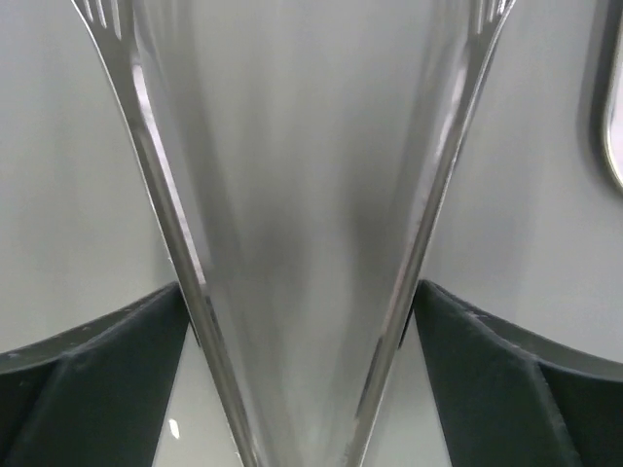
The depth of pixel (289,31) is 14.1 cm.
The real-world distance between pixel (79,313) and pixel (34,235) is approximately 3.6 cm.
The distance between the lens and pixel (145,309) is 10.8 cm.
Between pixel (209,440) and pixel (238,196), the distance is 10.5 cm.
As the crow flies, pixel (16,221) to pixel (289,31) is 13.1 cm.
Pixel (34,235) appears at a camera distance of 15.2 cm.
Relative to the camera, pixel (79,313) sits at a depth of 15.5 cm.
